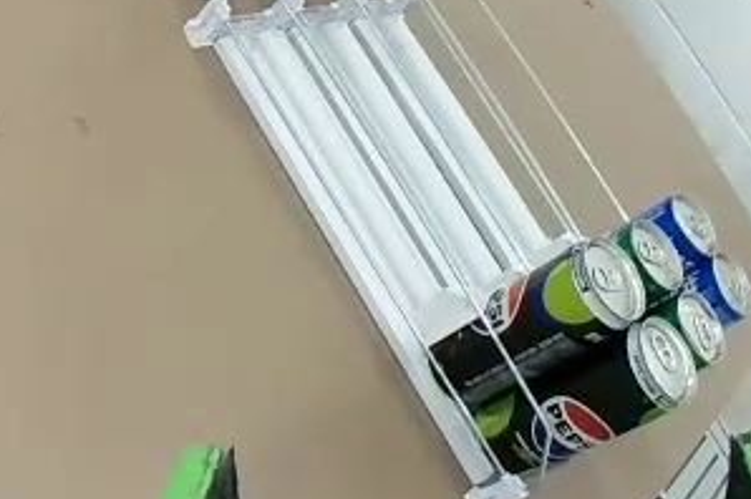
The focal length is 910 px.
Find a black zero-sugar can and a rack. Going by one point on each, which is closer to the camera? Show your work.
Black zero-sugar can: at (575, 306), depth: about 48.7 cm
Rack: at (424, 185), depth: about 67.3 cm
Comparison: 48.7 < 67.3
Answer: black zero-sugar can
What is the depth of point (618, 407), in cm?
48.9
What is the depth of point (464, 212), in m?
0.690
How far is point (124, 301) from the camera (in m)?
0.476
